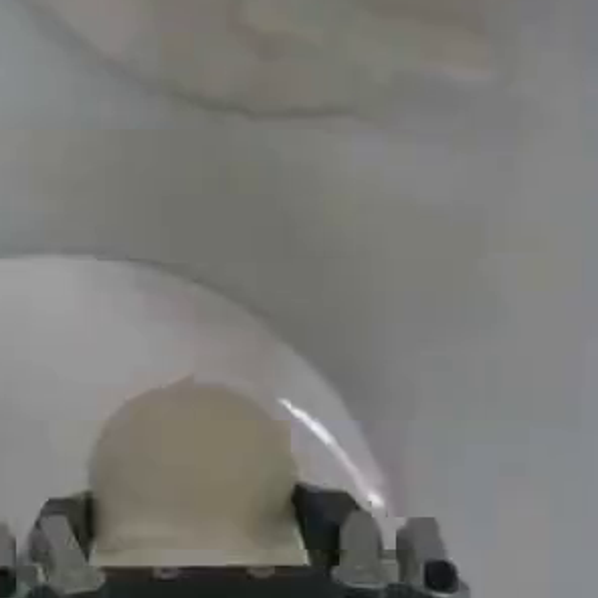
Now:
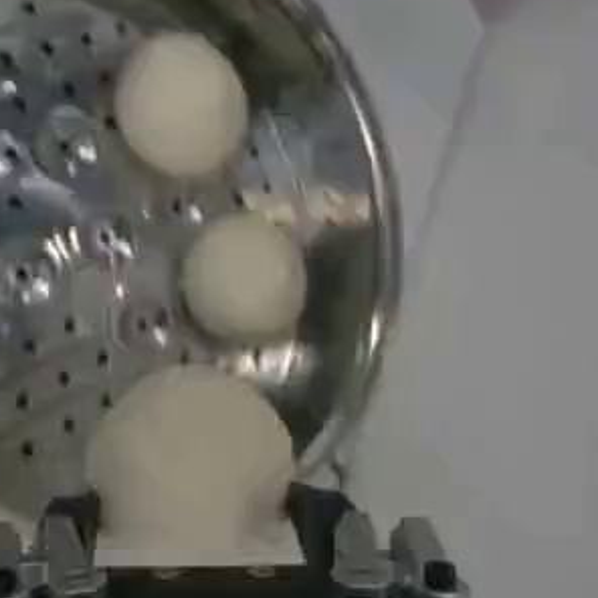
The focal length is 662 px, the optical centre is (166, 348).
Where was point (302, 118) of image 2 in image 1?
out of view
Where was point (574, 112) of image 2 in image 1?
out of view
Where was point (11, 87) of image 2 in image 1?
out of view
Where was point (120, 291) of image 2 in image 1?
out of view
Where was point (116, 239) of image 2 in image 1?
out of view
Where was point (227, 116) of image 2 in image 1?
out of view
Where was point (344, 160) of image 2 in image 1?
out of view
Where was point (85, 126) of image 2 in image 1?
out of view
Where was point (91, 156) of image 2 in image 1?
out of view
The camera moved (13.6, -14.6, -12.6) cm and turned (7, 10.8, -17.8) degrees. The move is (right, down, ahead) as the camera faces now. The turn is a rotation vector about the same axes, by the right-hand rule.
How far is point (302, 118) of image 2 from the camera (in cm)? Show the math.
Match in image 1: out of view, so can't triangulate
Depth ≈ 38.3 cm
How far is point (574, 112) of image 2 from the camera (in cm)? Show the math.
Match in image 1: out of view, so can't triangulate
Depth ≈ 60.5 cm
